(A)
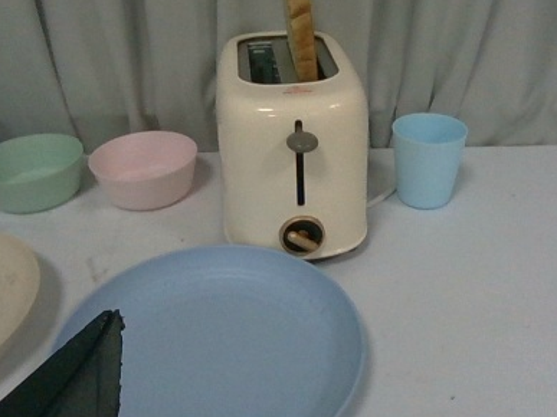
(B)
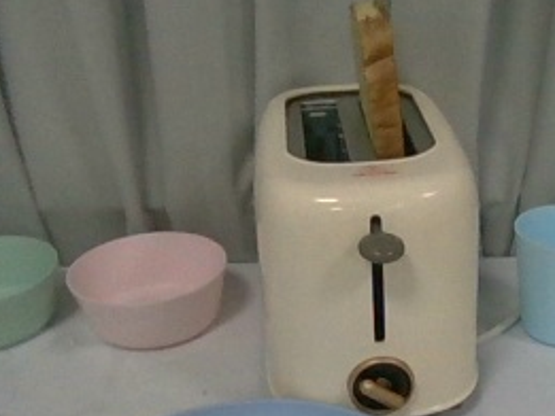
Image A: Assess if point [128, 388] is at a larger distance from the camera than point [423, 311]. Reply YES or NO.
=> NO.
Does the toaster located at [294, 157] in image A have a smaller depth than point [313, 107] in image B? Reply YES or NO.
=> YES.
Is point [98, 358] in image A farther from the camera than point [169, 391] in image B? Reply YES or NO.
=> NO.
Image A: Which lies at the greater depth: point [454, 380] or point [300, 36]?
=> Point [300, 36].
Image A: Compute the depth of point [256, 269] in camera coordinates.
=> 50.2 cm.
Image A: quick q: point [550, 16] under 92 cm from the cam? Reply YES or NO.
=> YES.
